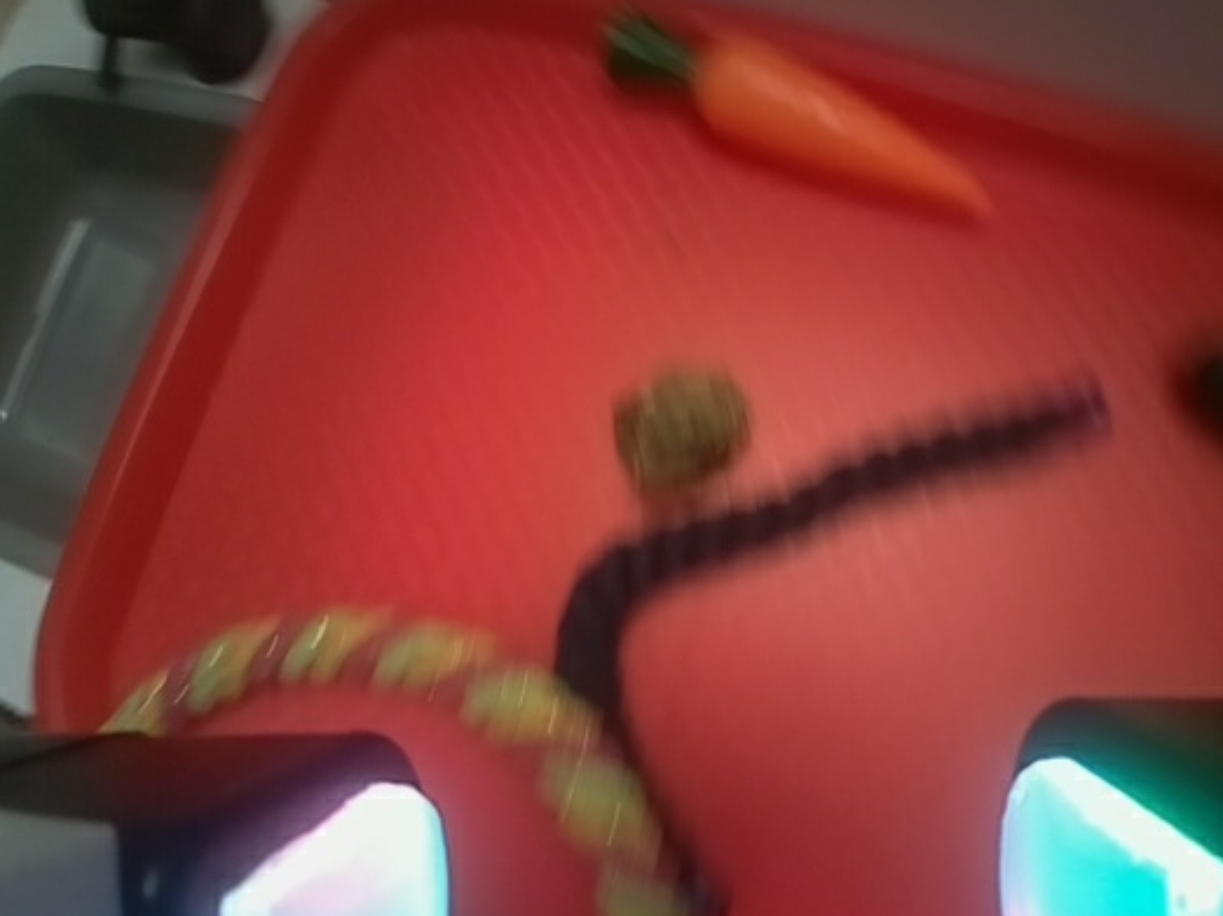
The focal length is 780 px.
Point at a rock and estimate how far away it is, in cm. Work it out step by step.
Position in the image: (685, 425)
Endpoints: (651, 382), (713, 476)
Apparent size = √((713 − 651)² + (476 − 382)²) = 113 px
True size ≈ 3.3 cm
Depth = focal length × true size / apparent size = 780 × 3.3 / 113 = 22.8 cm
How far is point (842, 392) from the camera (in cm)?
23.4
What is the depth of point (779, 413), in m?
0.233
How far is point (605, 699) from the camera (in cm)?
21.1
